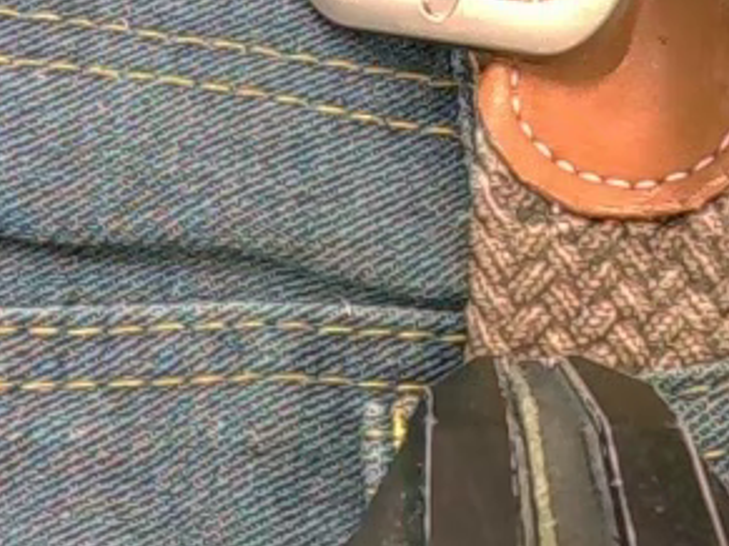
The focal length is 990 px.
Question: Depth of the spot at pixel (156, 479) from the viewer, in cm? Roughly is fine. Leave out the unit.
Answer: 10

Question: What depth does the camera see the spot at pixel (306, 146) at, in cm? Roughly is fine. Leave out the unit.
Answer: 11

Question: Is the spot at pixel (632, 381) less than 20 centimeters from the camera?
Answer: yes

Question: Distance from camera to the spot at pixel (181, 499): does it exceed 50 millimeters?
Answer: yes

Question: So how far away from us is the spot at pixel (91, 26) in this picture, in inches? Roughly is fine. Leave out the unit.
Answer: 4

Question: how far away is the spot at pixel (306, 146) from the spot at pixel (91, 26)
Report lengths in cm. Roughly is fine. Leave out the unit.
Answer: 3

